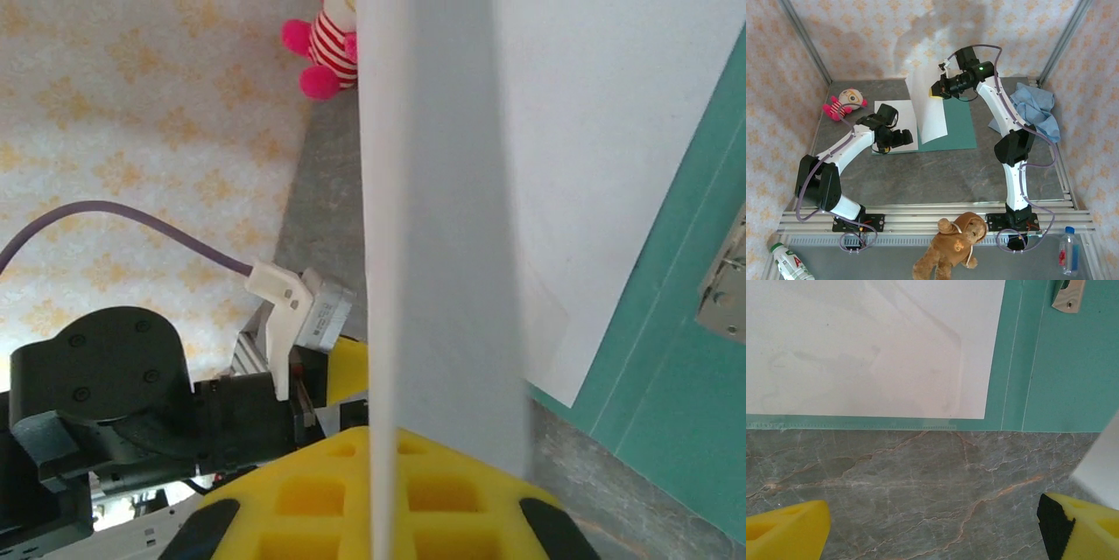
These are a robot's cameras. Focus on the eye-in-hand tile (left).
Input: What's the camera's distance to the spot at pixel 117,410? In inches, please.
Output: 7.4 in
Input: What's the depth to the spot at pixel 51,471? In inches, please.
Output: 8.2 in
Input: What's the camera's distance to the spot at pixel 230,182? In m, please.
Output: 0.663 m
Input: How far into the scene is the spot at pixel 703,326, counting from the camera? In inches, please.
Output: 10.8 in
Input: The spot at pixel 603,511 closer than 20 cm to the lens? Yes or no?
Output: no
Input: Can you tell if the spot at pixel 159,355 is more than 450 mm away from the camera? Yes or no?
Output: no
